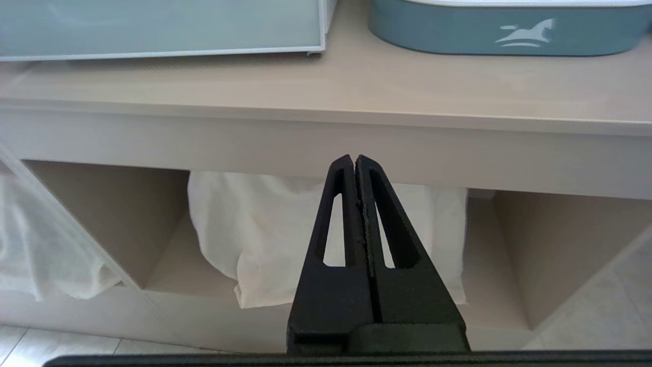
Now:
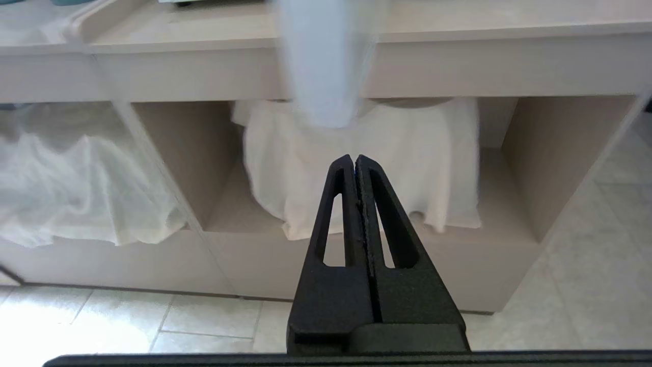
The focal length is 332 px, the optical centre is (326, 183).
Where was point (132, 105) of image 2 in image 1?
[25, 162]
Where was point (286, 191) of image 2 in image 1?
[239, 250]
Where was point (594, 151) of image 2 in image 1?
[609, 248]
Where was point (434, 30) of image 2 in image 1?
[410, 111]
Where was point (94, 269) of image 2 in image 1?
[23, 313]
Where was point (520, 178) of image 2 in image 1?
[514, 243]
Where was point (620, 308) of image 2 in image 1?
out of view
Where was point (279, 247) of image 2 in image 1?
[231, 310]
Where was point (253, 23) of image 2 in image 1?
[171, 75]
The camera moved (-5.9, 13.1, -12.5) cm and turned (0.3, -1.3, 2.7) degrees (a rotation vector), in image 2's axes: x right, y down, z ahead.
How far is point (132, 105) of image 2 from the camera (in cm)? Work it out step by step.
In image 1: (25, 162)
Lens distortion: small
With the camera's turn undone = (25, 162) rotated by (-0.3, 1.3, -2.7) degrees = (38, 178)
Shift in x = 38 - 132 = -94 px
Pixels from centre = 38 - 326 = -288 px
Depth = (focal length * move right - pixels from centre * move ahead) / shift = (332 * (-5.9) - (-288) * (-12.5)) / (-94) = (-1958.8 - 3600) / (-94) = -5558.8 / (-94) = 59.1 cm
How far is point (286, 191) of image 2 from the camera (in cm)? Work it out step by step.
In image 1: (239, 250)
Lens distortion: small
With the camera's turn undone = (239, 250) rotated by (-0.3, 1.3, -2.7) degrees = (250, 255)
Shift in y = 255 - 191 = 64 px
Pixels from centre = 255 - 183 = 72 px
Depth = (focal length * move down - pixels from centre * move ahead) / shift = (332 * 13.1 - 72 * (-12.5)) / 64 = (4349.2 - (-900)) / 64 = 5249.2 / 64 = 82.0 cm
